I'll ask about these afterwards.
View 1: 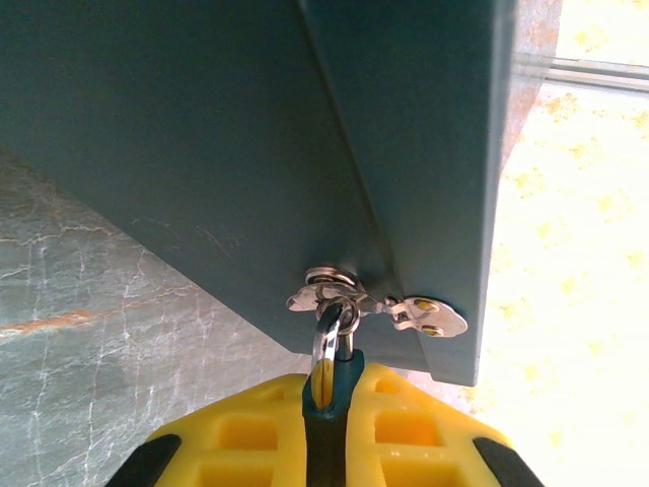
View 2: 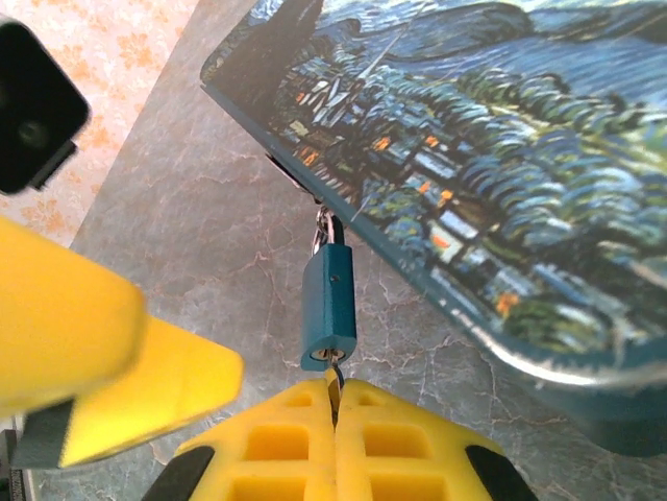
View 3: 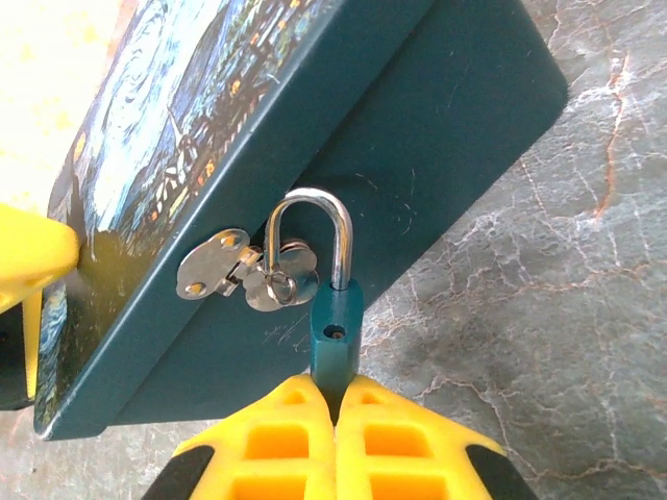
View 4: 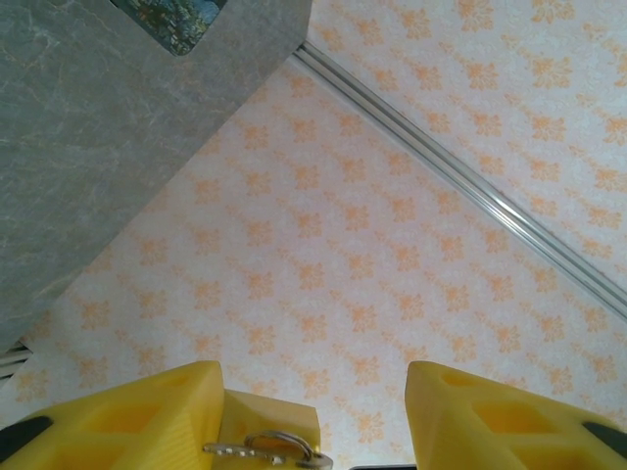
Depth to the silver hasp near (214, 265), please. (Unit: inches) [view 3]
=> 3.6
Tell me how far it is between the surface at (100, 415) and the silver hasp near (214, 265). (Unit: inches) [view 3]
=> 2.5
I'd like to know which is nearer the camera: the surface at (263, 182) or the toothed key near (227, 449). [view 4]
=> toothed key near (227, 449)
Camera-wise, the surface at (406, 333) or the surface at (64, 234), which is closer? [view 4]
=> surface at (64, 234)
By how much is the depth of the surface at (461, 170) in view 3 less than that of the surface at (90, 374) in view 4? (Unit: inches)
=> 20.6
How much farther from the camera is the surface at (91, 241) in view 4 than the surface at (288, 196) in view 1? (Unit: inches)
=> 18.6
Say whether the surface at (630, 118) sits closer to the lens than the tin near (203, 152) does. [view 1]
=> no
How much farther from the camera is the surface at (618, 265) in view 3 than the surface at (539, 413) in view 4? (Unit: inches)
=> 1.1
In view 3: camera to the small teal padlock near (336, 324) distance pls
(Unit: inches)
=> 3.4
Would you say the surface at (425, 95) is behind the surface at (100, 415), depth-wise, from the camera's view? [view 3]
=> no
